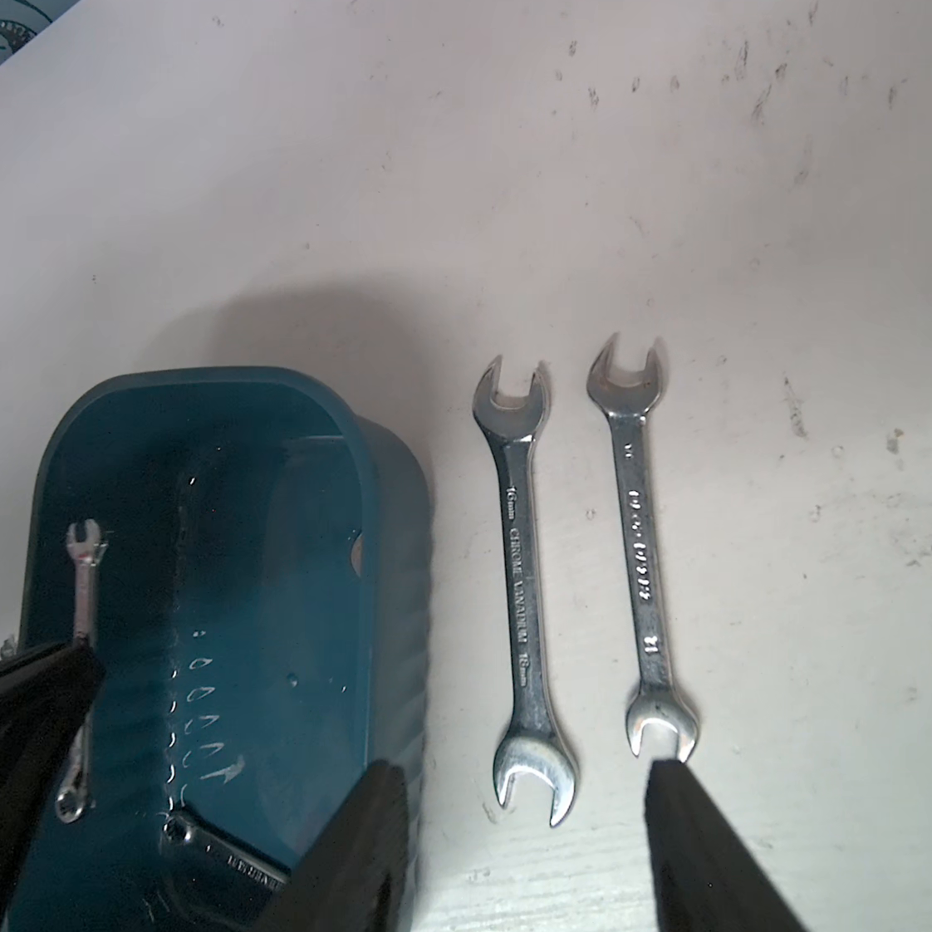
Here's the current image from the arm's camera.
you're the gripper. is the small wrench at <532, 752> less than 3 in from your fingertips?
No.
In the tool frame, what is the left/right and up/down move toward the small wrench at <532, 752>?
0.2 in to the right / 4.1 in down.
